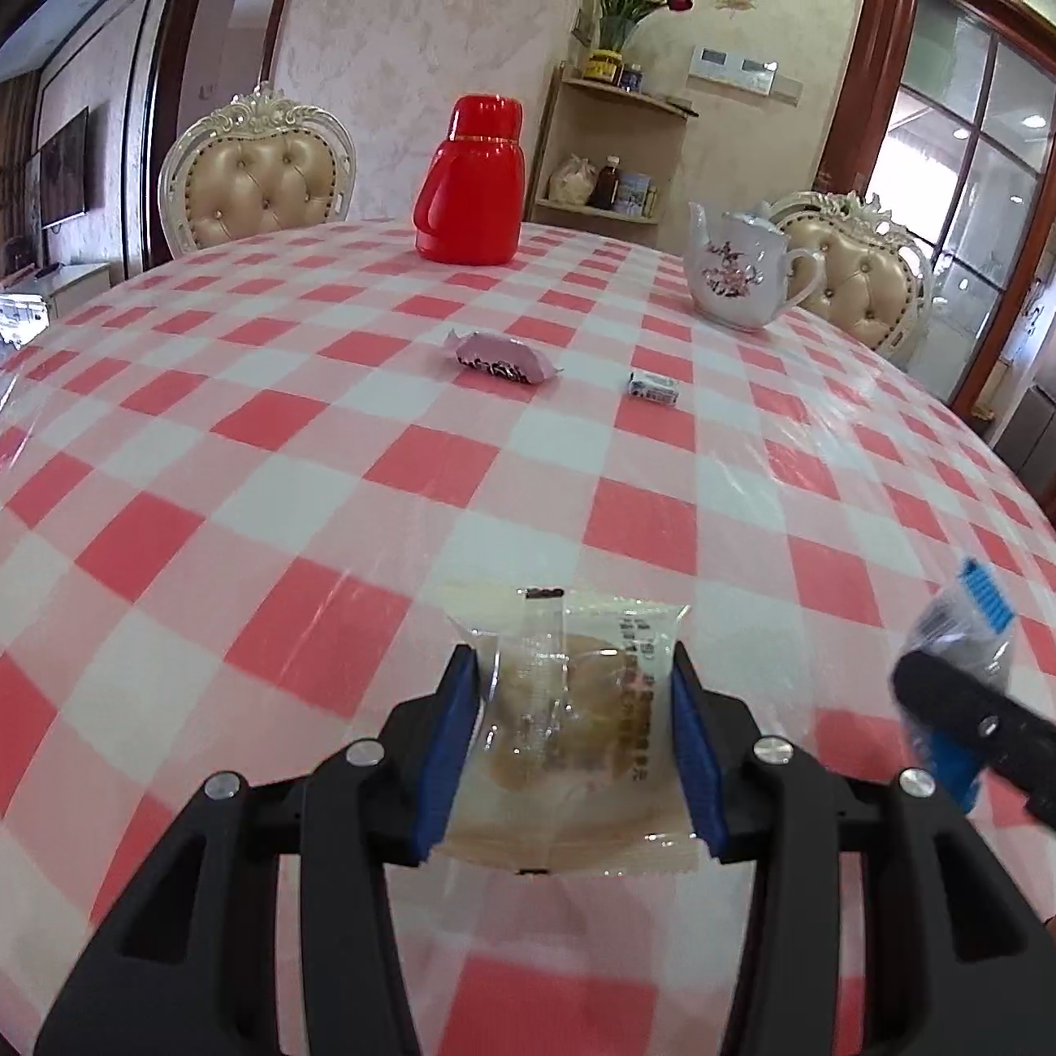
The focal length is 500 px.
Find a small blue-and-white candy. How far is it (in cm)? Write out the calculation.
Position in the image: (655, 387)
Edge pixels: (628, 381), (678, 394)
Size in the image = sqrt((678 - 628)**2 + (394 - 381)**2) = 52 px
Physical size ~ 3.8 cm
Depth = focal length * physical size / size in the image = 500 * 3.8 / 52 = 36.5 cm
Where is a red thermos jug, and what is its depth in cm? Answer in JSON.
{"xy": [473, 193], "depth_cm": 49.2}
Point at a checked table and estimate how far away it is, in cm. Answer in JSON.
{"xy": [331, 456], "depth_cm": 23.5}
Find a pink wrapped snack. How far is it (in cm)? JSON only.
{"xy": [501, 364], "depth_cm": 32.6}
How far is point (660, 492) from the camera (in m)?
0.27
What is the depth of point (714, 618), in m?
0.21
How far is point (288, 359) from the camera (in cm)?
30.4
